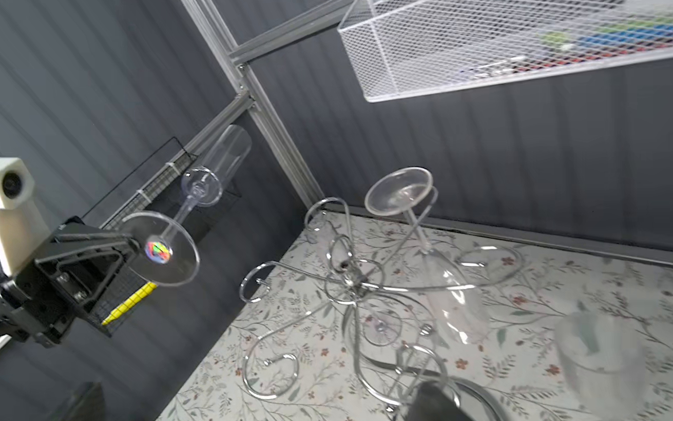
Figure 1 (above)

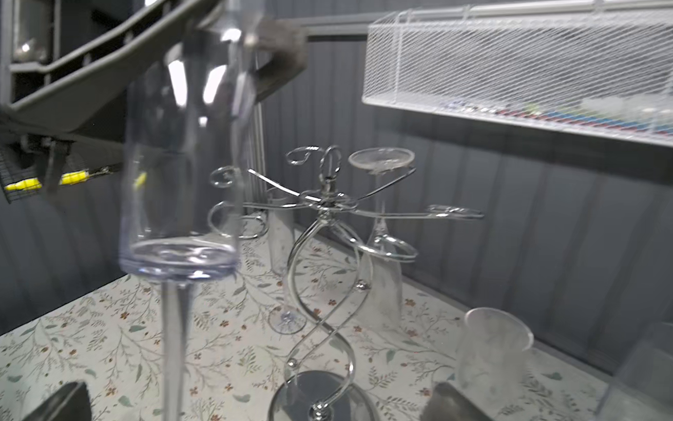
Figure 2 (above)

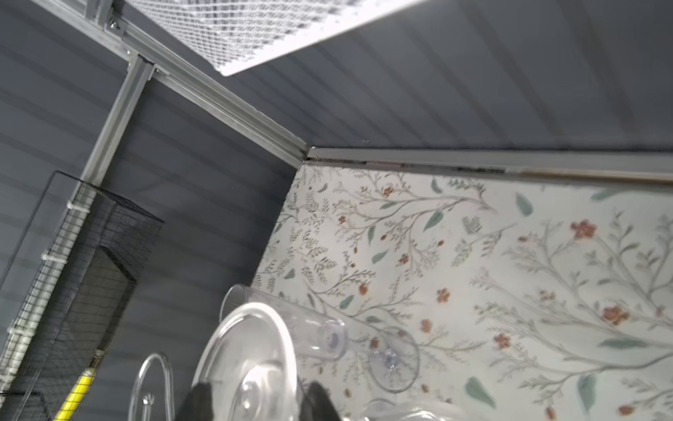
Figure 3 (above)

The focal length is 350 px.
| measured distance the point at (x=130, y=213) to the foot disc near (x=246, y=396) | 558 mm |
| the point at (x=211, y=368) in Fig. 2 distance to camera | 538 mm |
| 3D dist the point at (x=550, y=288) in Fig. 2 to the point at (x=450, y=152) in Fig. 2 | 254 mm |
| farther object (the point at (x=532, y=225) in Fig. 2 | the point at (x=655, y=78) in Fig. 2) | the point at (x=532, y=225) in Fig. 2 |
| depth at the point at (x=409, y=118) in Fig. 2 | 685 mm |
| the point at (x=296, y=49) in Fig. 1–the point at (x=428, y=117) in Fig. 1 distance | 291 mm |
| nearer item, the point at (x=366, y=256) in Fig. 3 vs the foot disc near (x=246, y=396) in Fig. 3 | the foot disc near (x=246, y=396) in Fig. 3 |
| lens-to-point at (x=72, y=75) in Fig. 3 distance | 495 mm |
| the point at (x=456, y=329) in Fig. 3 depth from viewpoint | 433 mm |
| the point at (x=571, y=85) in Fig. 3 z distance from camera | 351 mm |
